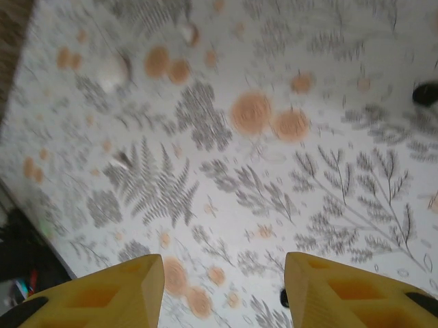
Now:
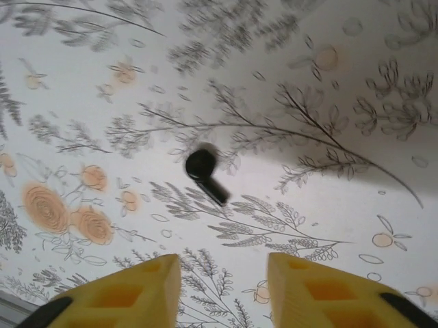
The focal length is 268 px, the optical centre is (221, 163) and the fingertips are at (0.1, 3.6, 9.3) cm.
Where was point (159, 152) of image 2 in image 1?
[266, 281]
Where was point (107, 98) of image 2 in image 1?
[248, 238]
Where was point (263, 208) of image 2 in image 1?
out of view
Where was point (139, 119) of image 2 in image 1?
[262, 258]
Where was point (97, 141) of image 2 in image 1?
[230, 257]
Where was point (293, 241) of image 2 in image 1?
out of view
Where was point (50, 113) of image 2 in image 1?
[209, 228]
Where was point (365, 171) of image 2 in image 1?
out of view
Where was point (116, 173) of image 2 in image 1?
[232, 279]
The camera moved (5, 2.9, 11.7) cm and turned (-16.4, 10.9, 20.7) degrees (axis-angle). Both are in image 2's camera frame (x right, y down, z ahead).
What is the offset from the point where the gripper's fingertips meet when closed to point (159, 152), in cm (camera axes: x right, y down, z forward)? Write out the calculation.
In image 1: (266, 281)
Lens distortion: small
Corrected for the turn = (266, 281) rotated by (16.4, -10.9, -20.7) degrees = (236, 185)
Disparity in x = 236 - 159 = 77 px
Pixels from centre = 236 - 221 = 15 px
Depth = (focal length × move right - pixels from centre × move ahead) / disparity = (268 × 5 - 15 × 11.7) / 77 = (1340 - 175.5) / 77 = 1164.5 / 77 = 15.1 cm
Right of the camera = (x - centre x) × depth / focal length = (159 - 221) × 15.1 / 268 = -3.5 cm
Down from the camera = (y - centre y) × depth / focal length = (152 - 163) × 15.1 / 268 = -0.6 cm
From the fingertips = (right, down, depth) - fingertips = (-3.5, -0.6, 15.1) - (0.1, 3.6, 9.3) = (-3.6, -4.2, 5.8) cm
Between the fingers? no
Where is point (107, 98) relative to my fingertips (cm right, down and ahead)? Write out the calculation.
In image 1: (248, 238)
Lens distortion: small
Corrected for the turn = (248, 238) rotated by (16.4, -10.9, -20.7) degrees = (208, 156)
Disparity in x = 208 - 107 = 101 px
Pixels from centre = 208 - 221 = -13 px
Depth = (focal length × move right - pixels from centre × move ahead) / disparity = (268 × 5 - (-13) × 11.7) / 101 = (1340 - (-152.1)) / 101 = 1492.1 / 101 = 14.8 cm
Right of the camera = (x - centre x) × depth / focal length = (107 - 221) × 14.8 / 268 = -6.3 cm
Down from the camera = (y - centre y) × depth / focal length = (98 - 163) × 14.8 / 268 = -3.6 cm
From the fingertips = (right, down, depth) - fingertips = (-6.3, -3.6, 14.8) - (0.1, 3.6, 9.3) = (-6.4, -7.2, 5.5) cm
Between the fingers? no
